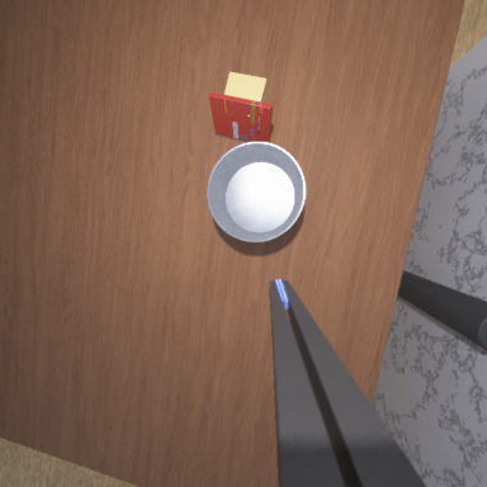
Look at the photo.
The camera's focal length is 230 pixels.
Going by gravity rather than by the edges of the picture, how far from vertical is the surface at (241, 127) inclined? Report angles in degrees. 28
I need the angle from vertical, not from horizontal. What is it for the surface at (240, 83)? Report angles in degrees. 90
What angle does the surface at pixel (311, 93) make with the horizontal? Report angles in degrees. 0
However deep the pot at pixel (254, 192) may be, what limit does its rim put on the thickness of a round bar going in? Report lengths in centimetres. 17.7
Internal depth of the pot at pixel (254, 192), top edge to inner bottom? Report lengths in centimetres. 8.1
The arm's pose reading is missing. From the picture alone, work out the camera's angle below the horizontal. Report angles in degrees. 79
